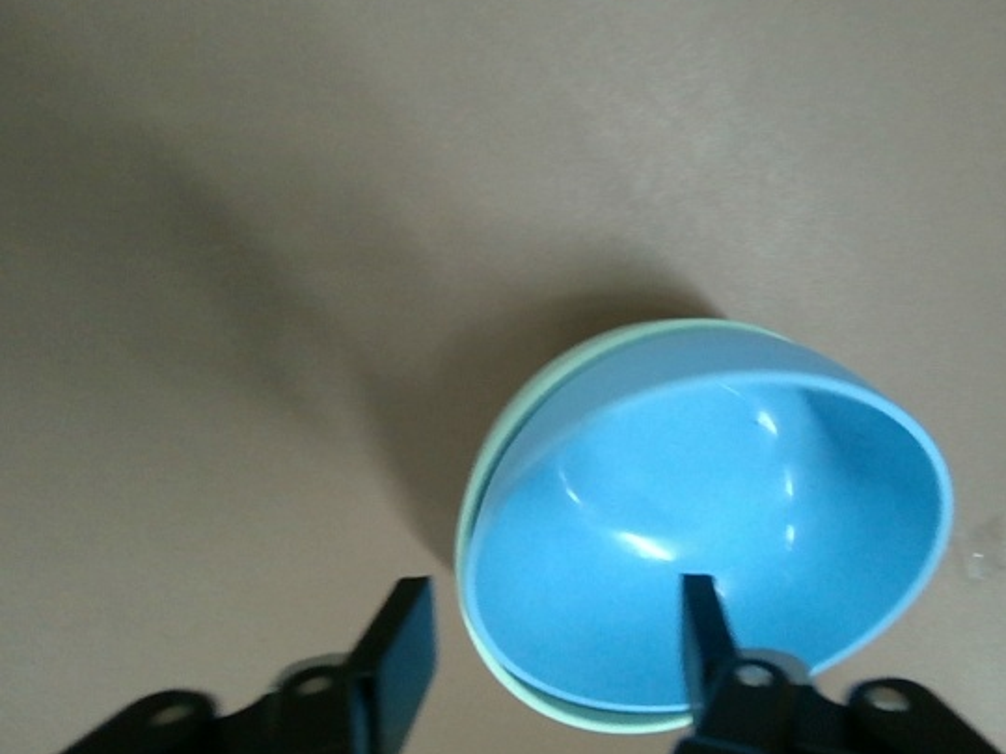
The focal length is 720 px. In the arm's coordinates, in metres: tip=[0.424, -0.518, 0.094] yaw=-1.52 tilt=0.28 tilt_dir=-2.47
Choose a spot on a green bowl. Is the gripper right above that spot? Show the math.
Green bowl: at (479, 483)
Spot straight below the gripper: (527, 427)
Error right in the image ≈ -0.017 m
Error up in the image ≈ 0.010 m (measured in the arm's xy plane; from this camera angle, the point appears below the landing spot)
Image right, in the arm's axes = (cos(yaw), sin(yaw)) = (cos(-1.52), sin(-1.52)) = (0.051, -0.999)
Image up, in the arm's axes = (-sin(yaw), cos(yaw)) = (0.999, 0.051)
Move = error right * image right + error up * image up = -0.017 * (0.051, -0.999) + 0.010 * (0.999, 0.051) = (0.009, 0.017) m
Goal = tip + move = (0.424, -0.518) + (0.009, 0.017) = (0.433, -0.501) m
Distance to move = sqrt(0.009^2 + 0.017^2) = 0.019 m
Lined up (within 0.02 m)? 0.019 < 0.02, so yes
